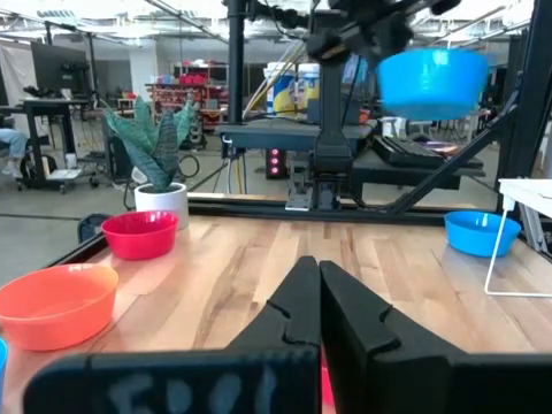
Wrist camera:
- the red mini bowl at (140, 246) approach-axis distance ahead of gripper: 332 millimetres
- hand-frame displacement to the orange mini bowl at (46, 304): Left: 256 millimetres / down: 161 millimetres / forward: 221 millimetres
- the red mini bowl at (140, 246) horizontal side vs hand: Left
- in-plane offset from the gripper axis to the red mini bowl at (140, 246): Left: 199 millimetres / down: 149 millimetres
